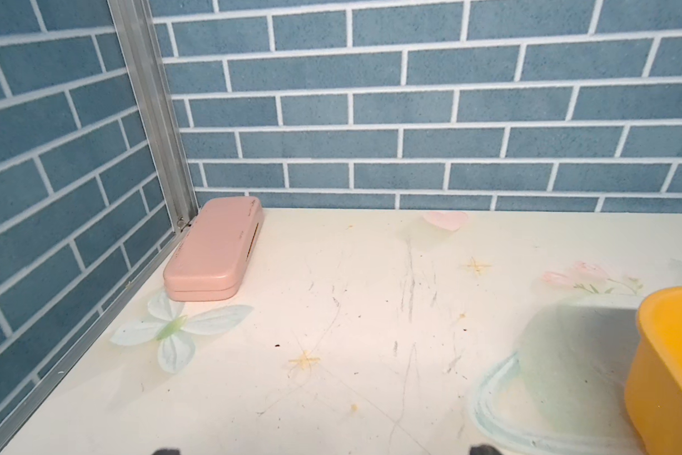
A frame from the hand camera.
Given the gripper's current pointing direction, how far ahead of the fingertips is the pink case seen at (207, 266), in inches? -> Looks like 9.3 in.
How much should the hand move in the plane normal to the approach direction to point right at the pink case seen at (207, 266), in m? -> You'd move 0.110 m left and 0.095 m down.
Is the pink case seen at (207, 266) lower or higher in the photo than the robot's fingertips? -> In the photo, the pink case seen at (207, 266) appears higher than the robot's fingertips.
